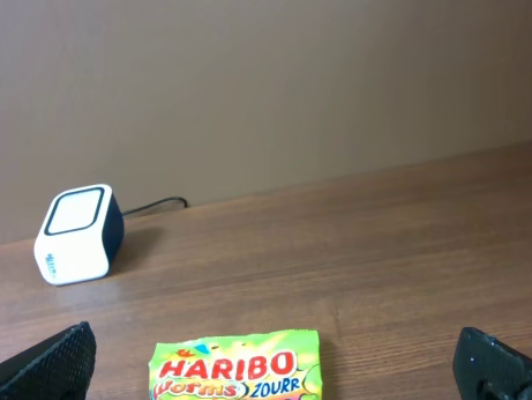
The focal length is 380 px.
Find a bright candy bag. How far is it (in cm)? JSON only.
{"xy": [250, 375], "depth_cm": 28.0}
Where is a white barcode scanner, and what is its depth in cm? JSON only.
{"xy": [82, 231], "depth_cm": 47.6}
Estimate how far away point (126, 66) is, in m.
0.538
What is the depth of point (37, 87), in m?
0.541
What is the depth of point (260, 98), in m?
0.575
